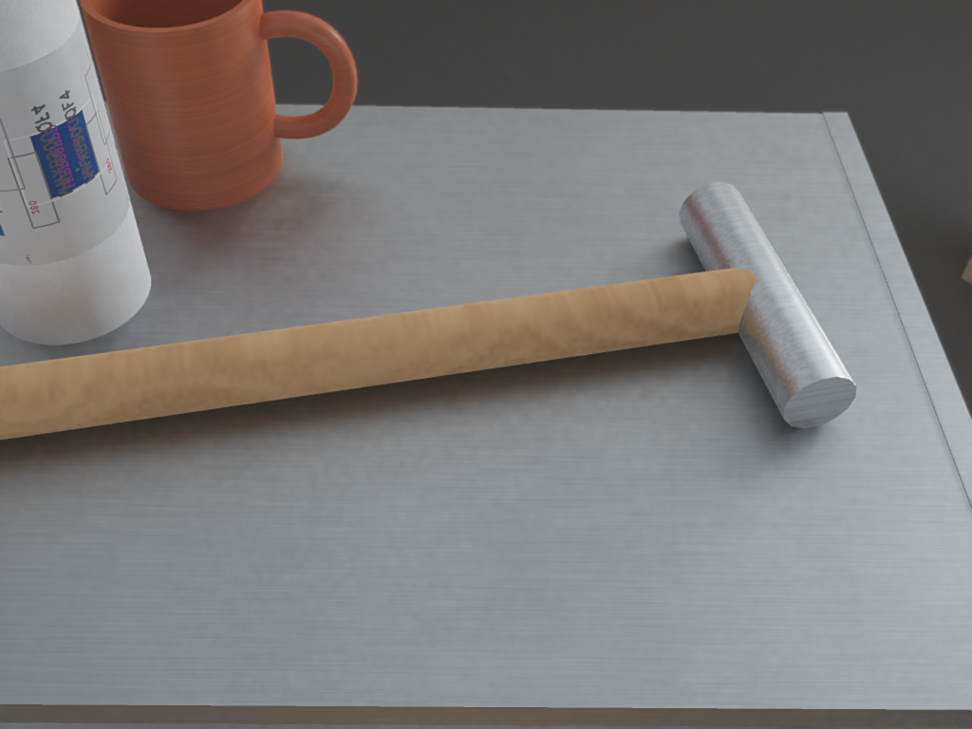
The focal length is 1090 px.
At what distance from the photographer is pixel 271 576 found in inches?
13.54

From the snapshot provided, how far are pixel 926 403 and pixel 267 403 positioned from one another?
0.791ft

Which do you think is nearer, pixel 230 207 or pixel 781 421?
pixel 781 421

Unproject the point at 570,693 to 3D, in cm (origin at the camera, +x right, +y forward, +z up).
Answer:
(2.5, 31.9, -9.6)

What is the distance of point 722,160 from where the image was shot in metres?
0.500

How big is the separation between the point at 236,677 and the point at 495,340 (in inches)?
5.67

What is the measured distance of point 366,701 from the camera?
31.6 centimetres

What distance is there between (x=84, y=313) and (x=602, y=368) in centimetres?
19.3

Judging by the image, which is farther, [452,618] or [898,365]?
[898,365]

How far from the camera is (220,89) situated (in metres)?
0.430

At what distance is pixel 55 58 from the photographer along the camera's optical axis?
0.339m

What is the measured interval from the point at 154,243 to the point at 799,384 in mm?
263

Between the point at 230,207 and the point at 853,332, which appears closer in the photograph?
the point at 853,332

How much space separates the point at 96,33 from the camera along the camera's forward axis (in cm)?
41.7

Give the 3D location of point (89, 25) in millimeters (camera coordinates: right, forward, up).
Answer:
(-152, 418, 130)

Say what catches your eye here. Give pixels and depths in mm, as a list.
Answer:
- mug [205, 94]: 428 mm

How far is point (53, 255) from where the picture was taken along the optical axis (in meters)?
0.381

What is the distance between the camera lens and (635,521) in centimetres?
36.1
